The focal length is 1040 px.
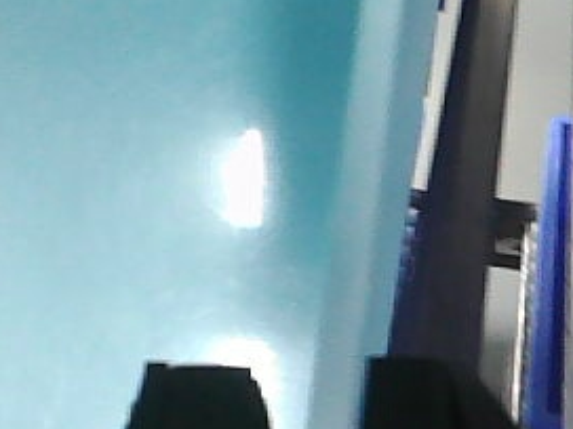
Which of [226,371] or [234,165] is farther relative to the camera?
[234,165]

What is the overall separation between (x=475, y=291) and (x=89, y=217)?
33.7 centimetres

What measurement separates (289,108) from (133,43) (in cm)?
3.7

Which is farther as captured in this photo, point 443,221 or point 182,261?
point 443,221

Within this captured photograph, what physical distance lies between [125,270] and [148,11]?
0.190ft

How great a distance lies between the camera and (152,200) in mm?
217

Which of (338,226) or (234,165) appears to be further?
(234,165)

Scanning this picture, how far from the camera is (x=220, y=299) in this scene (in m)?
0.216

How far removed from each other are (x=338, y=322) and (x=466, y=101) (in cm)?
52.3

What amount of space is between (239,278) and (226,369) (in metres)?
0.109

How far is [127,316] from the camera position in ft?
0.698

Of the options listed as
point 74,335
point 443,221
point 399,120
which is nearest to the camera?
point 399,120

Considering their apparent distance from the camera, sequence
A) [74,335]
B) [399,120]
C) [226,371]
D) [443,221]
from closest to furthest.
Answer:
[226,371], [399,120], [74,335], [443,221]

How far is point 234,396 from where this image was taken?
10.4 centimetres

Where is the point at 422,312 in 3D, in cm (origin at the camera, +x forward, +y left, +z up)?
(51.2, -6.6, -4.8)

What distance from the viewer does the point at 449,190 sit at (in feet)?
1.901

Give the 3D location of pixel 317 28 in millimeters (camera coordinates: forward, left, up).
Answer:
(236, -7, 43)

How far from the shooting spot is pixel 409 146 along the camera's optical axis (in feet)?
0.500

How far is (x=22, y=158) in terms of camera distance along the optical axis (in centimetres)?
21.8

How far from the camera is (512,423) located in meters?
0.101

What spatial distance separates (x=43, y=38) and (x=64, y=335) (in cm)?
6.4

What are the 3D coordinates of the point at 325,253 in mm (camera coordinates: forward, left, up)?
(229, -9, -9)

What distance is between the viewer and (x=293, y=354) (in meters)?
0.228
